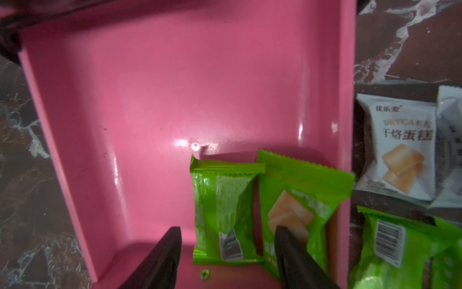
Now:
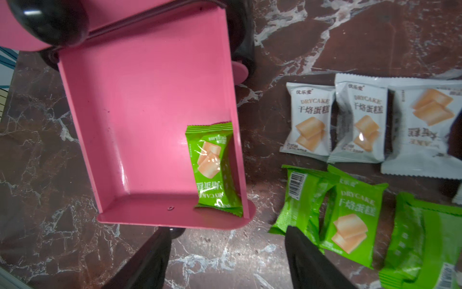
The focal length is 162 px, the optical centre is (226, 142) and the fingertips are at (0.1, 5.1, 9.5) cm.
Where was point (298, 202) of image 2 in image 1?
[398, 271]
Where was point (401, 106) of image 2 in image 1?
out of view
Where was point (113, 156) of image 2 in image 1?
[112, 194]
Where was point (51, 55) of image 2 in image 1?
[6, 39]
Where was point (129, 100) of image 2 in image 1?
[138, 113]
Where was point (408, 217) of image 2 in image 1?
out of view
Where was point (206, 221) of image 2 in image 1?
out of view
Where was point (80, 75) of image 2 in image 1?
[59, 72]
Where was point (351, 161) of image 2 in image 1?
[458, 206]
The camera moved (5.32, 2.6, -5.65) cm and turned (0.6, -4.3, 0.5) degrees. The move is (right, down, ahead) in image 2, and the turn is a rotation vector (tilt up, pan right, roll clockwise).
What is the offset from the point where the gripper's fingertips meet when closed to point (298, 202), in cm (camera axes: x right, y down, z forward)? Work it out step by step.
Match in image 1: (398, 271)
Lens distortion: small
Corrected for the turn = (398, 271) rotated by (-0.6, 4.3, -0.5) degrees = (429, 284)
Disparity in x = 429 - 298 = 131 px
Pixels from centre = 429 - 226 = 203 px
Depth = (focal length * move right - pixels from centre * move ahead) / disparity = (162 * 5.32 - 203 * (-5.65)) / 131 = (861.84 - (-1146.95)) / 131 = 2008.79 / 131 = 15.3 cm
Right of the camera: about 6.7 cm
Down from the camera: about 5.3 cm
Offset = (right, down, depth) - fingertips = (6.7, 5.3, 15.3) - (0.1, 5.1, 9.5) = (6.6, 0.2, 5.8) cm
Between the fingers? no
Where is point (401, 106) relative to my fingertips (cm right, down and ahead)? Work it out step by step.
Match in image 1: out of view, so can't triangulate
Depth: about 14.8 cm
Right of the camera: about 16.0 cm
Down from the camera: about -3.0 cm
Offset = (right, down, depth) - fingertips = (16.0, -3.0, 14.8) - (0.1, 5.1, 9.5) = (15.9, -8.1, 5.3) cm
Between the fingers? no
